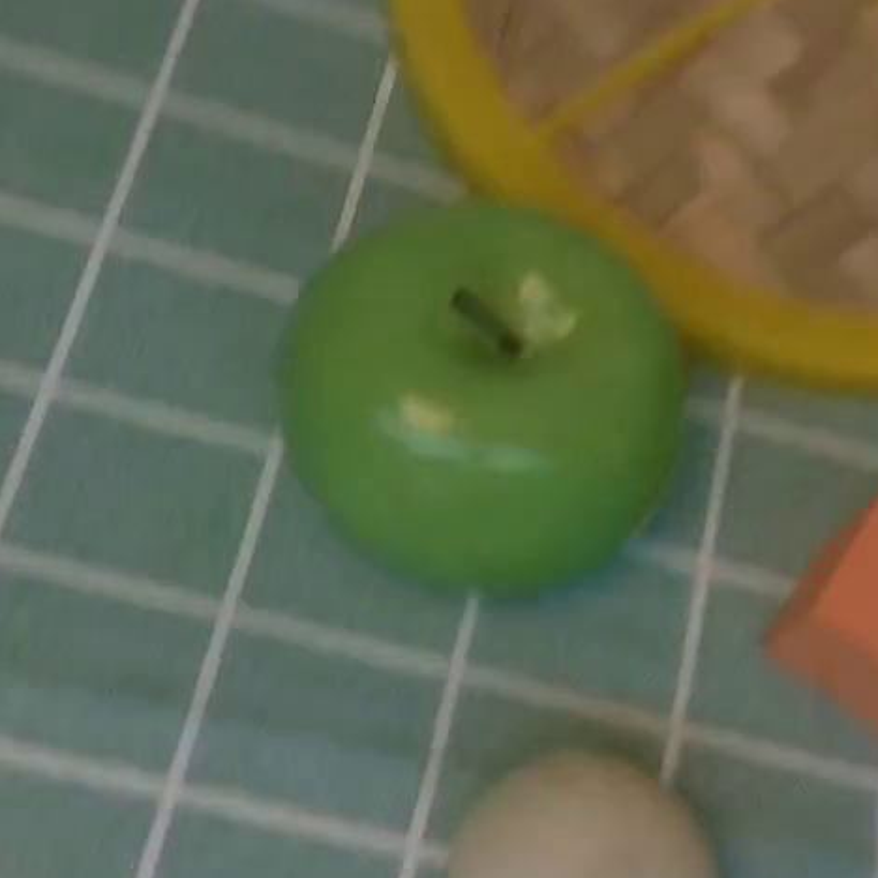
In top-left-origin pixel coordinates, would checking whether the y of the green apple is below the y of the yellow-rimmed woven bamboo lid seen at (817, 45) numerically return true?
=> no
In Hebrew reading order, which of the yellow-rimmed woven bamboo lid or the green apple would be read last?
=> the green apple
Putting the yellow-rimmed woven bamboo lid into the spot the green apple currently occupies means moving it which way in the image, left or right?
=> left
